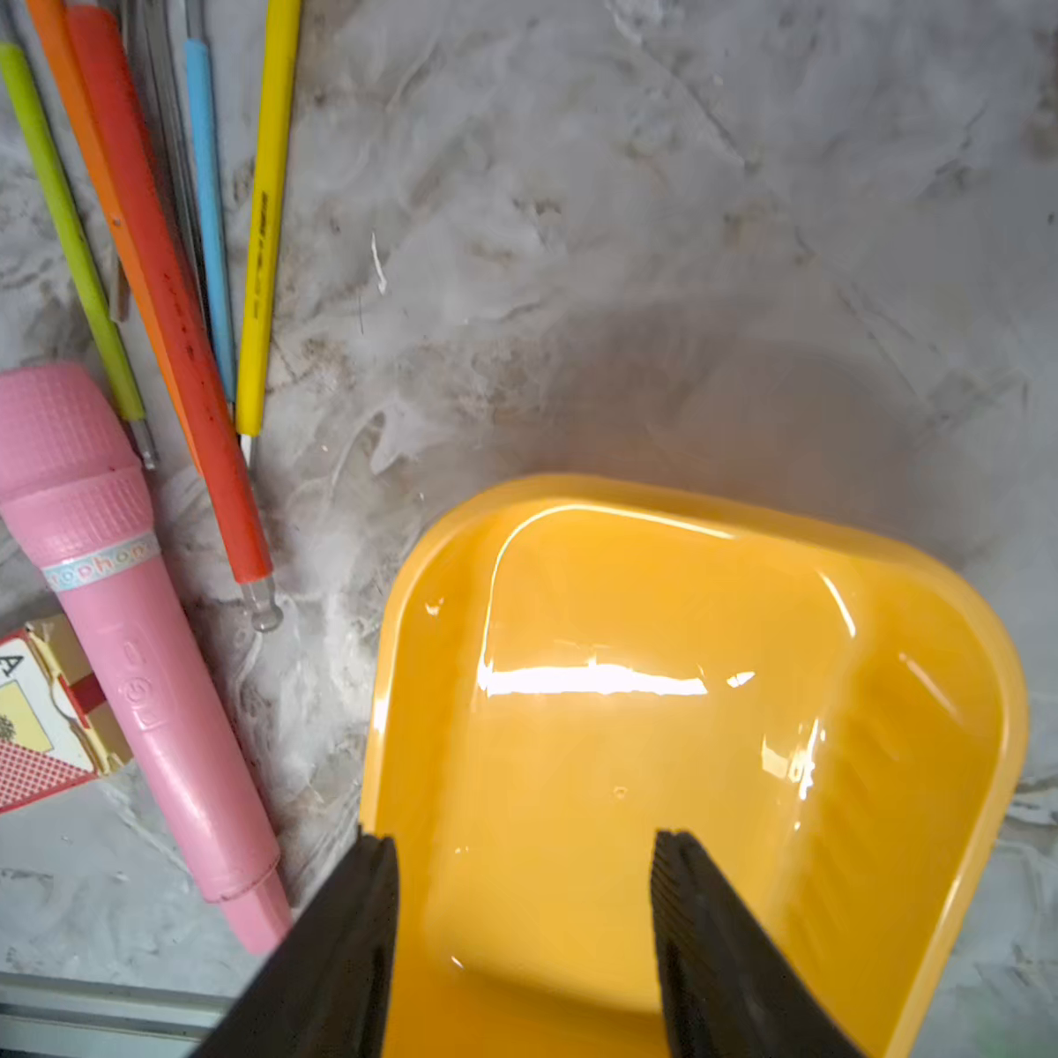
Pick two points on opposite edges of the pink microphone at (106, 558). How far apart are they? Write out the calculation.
True size ~ 22.0 cm
Edge pixels: (8, 372), (286, 897)
Size in the image = sqrt((286 - 8)**2 + (897 - 372)**2) = 594 px
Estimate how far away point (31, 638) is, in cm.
23.6
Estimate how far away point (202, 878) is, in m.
0.238
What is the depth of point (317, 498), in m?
0.229
